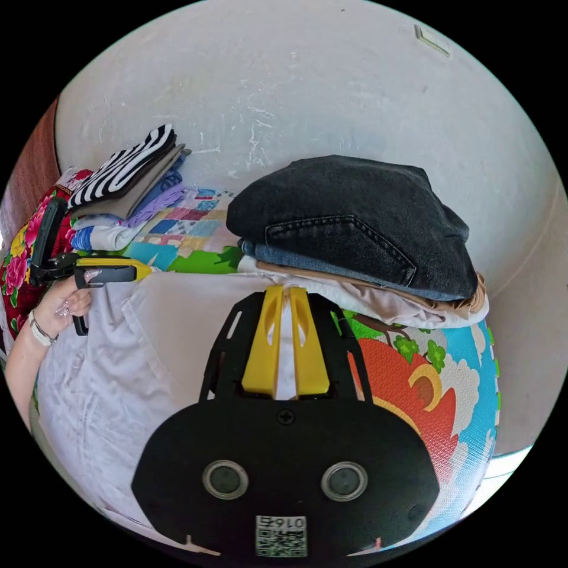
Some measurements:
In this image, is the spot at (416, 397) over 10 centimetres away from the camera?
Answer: Yes
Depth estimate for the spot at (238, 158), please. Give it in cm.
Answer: 50.9 centimetres.
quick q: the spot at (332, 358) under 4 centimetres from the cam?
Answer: No
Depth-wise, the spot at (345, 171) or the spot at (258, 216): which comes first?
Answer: The spot at (258, 216) is nearer.
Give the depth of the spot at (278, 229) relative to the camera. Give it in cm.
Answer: 22.6 centimetres from the camera.
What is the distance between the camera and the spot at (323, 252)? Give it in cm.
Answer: About 22.0 centimetres.
